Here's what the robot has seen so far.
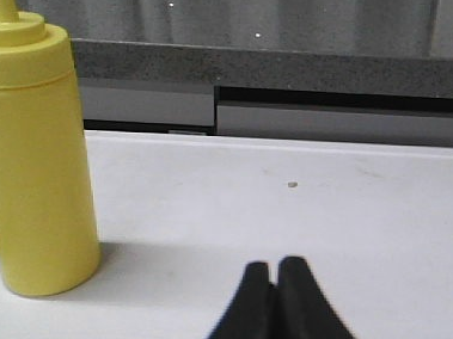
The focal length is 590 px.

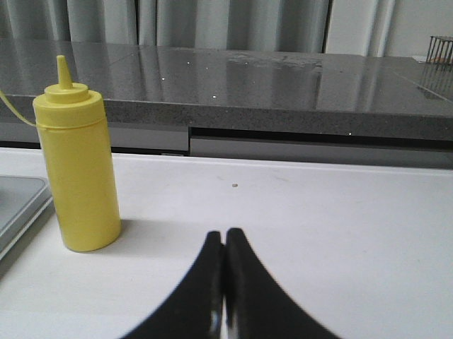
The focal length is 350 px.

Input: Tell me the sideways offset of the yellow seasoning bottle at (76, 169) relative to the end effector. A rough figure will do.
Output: 6in to the left.
